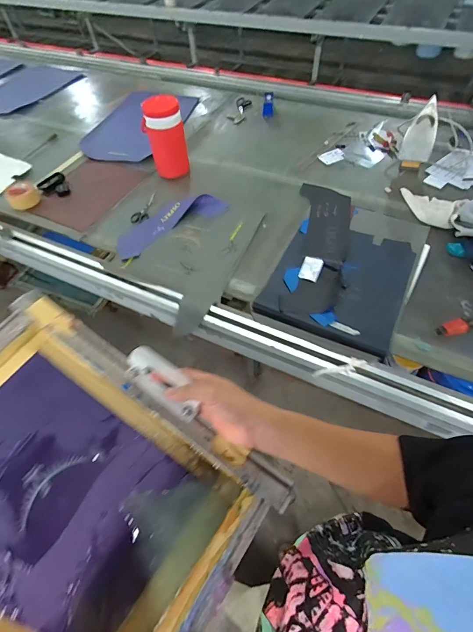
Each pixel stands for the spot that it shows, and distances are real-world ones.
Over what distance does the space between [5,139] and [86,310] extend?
3.105 feet

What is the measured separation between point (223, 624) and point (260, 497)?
124 mm

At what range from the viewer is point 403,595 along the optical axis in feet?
0.806

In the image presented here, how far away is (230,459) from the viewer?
0.433m

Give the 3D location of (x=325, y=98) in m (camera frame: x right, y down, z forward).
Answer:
(0.479, -1.165, 1.788)

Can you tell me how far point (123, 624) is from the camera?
0.371 meters

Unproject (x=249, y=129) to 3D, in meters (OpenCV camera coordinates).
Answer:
(0.060, -0.892, 1.598)

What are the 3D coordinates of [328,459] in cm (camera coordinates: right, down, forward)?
(11.5, 17.9, 41.4)

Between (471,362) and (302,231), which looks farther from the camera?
(302,231)

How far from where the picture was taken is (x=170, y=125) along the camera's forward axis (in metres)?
1.212

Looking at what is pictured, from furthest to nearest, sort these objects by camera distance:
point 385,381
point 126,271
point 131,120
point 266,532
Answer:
point 131,120, point 266,532, point 126,271, point 385,381

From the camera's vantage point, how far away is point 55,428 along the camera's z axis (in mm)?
473

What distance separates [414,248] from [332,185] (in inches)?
17.76

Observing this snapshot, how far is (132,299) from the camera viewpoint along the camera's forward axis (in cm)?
98.3

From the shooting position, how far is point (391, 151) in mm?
1384

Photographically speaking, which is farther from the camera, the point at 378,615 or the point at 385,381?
the point at 385,381

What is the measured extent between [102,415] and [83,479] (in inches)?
3.29

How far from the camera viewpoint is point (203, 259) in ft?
3.492

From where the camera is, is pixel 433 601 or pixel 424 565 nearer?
pixel 433 601

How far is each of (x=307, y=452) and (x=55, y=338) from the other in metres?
0.400

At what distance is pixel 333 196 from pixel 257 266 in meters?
0.432

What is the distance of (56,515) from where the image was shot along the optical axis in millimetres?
421

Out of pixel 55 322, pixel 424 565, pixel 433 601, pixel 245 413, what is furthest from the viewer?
pixel 55 322
